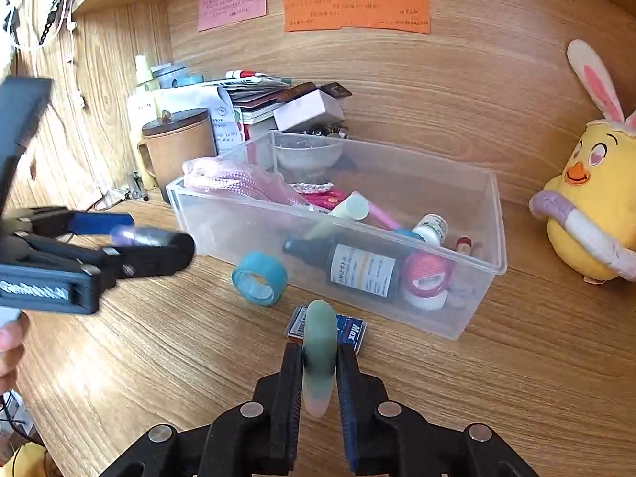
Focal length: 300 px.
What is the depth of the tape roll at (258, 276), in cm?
21.9
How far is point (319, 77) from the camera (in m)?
0.354
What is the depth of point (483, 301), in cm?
21.6
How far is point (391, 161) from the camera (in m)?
0.278
